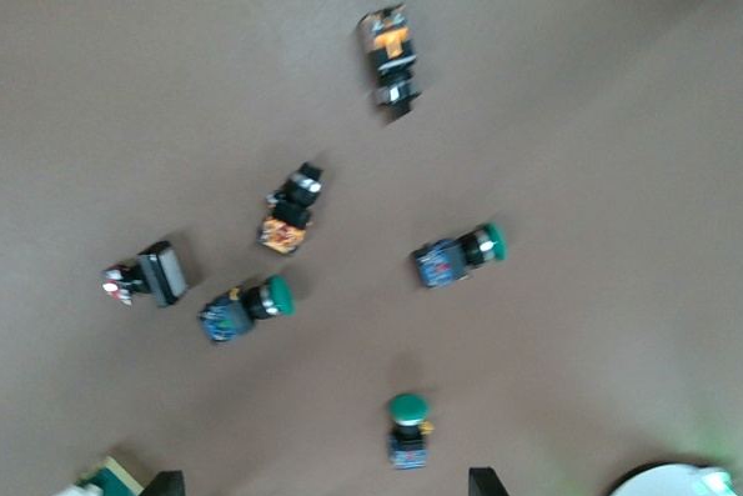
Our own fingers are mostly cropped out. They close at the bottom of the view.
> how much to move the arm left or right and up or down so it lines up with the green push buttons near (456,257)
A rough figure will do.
right by 101 mm; up by 67 mm
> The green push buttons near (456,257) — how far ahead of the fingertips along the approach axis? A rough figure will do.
279 mm
